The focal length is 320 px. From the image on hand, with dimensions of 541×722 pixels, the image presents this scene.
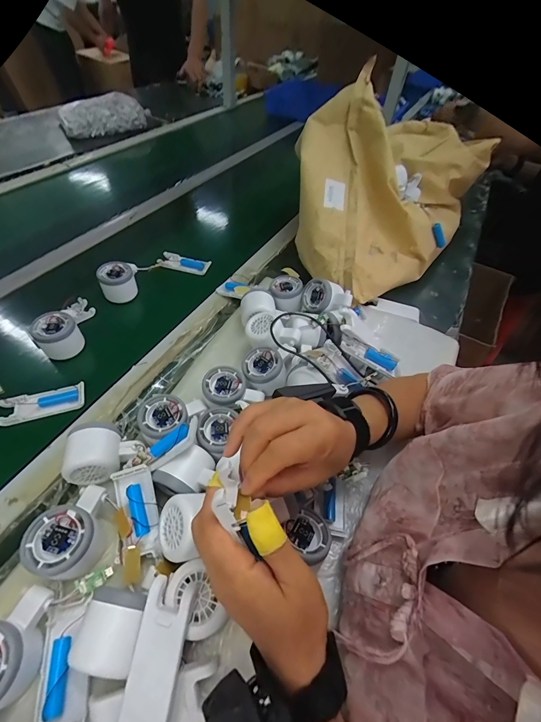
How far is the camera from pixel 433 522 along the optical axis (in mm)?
274

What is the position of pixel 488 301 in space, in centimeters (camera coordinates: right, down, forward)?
(79.2, -21.6, 116.5)

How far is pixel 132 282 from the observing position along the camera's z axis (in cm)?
57.9

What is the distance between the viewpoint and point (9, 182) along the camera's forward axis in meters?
0.832

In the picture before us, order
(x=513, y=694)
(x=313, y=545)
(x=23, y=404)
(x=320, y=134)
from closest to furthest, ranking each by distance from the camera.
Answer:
(x=513, y=694)
(x=313, y=545)
(x=23, y=404)
(x=320, y=134)

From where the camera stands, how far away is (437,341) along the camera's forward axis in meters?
0.601

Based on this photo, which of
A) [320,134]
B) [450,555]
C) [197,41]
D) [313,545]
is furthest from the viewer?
[197,41]

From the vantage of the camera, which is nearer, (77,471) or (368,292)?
(77,471)

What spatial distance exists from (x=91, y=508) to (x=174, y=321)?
0.413m

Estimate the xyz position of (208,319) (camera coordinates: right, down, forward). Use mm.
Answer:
(-108, -73, 563)

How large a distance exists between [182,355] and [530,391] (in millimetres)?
436

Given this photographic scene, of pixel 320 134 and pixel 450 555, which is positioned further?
pixel 320 134

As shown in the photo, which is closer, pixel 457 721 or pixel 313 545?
pixel 457 721

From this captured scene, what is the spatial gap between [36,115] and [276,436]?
4.807 feet

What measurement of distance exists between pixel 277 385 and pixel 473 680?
13.28 inches

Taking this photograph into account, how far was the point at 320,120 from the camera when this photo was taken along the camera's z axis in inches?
23.98

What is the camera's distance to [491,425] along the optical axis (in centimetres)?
24.4

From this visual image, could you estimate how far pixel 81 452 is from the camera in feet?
1.170

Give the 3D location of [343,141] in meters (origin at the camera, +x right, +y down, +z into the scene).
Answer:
(0.140, -0.420, 0.613)

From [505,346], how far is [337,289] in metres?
1.388

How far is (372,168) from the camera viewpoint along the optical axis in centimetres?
58.0

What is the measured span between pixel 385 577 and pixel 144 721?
21.4 cm

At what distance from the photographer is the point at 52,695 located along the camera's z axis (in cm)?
26.3
